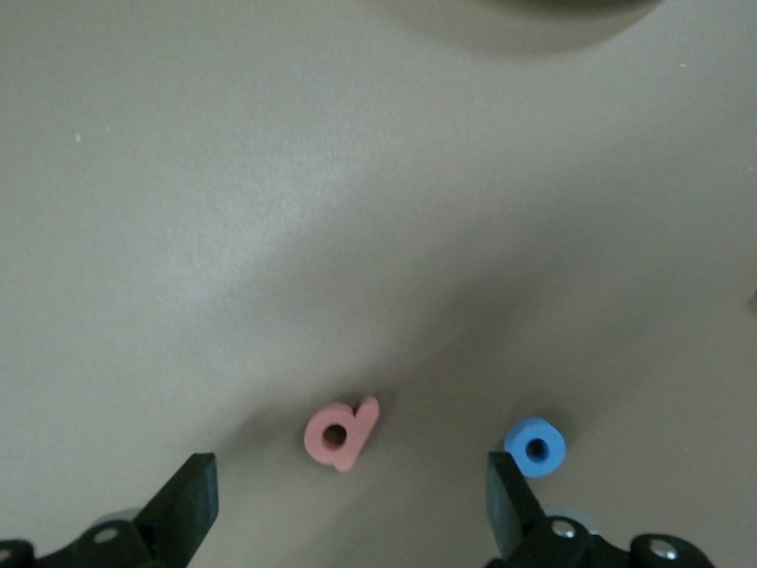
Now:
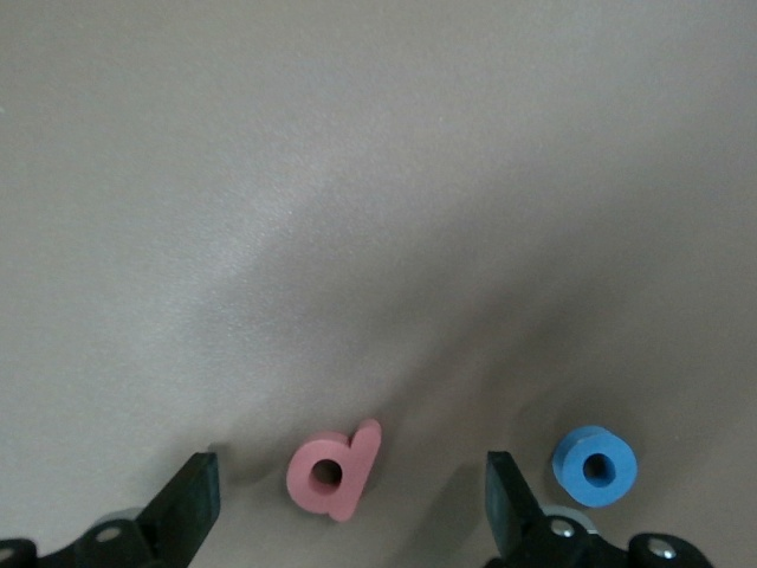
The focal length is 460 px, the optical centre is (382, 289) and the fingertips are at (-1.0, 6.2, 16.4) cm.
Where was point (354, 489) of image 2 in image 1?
[354, 448]
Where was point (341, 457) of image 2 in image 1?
[347, 423]
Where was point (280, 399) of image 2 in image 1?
[304, 374]
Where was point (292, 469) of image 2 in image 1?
[309, 429]
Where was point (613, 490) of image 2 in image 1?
[546, 466]
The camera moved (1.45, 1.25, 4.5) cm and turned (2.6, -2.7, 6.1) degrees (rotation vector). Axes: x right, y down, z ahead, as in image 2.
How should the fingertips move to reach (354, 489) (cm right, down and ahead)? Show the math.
In image 1: (354, 448)
Lens distortion: small
Corrected for the turn = (354, 448) rotated by (-2.6, 2.7, -6.1) degrees = (394, 473)
Shift in x = 394 - 354 = 40 px
Pixels from centre = 394 - 382 = 12 px
Depth = (focal length × move right - pixels from centre × move ahead) / shift = (460 × 1.45 - 12 × 4.5) / 40 = (667 - 54) / 40 = 613 / 40 = 15.3 cm
Right of the camera = (x - centre x) × depth / focal length = (354 - 382) × 15.3 / 460 = -0.9 cm
Down from the camera = (y - centre y) × depth / focal length = (489 - 289) × 15.3 / 460 = 6.7 cm
Offset = (right, down, depth) - fingertips = (-0.9, 6.7, 15.3) - (-1.0, 6.2, 16.4) = (0.1, 0.5, -1.1) cm
Between the fingers? yes
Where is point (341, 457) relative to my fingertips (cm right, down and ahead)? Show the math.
In image 1: (347, 423)
Lens distortion: small
Corrected for the turn = (347, 423) rotated by (-2.6, 2.7, -6.1) degrees = (384, 448)
Shift in x = 384 - 341 = 43 px
Pixels from centre = 384 - 382 = 2 px
Depth = (focal length × move right - pixels from centre × move ahead) / shift = (460 × 1.45 - 2 × 4.5) / 43 = (667 - 9) / 43 = 658 / 43 = 15.3 cm
Right of the camera = (x - centre x) × depth / focal length = (341 - 382) × 15.3 / 460 = -1.4 cm
Down from the camera = (y - centre y) × depth / focal length = (457 - 289) × 15.3 / 460 = 5.6 cm
Offset = (right, down, depth) - fingertips = (-1.4, 5.6, 15.3) - (-1.0, 6.2, 16.4) = (-0.4, -0.6, -1.1) cm
Between the fingers? yes
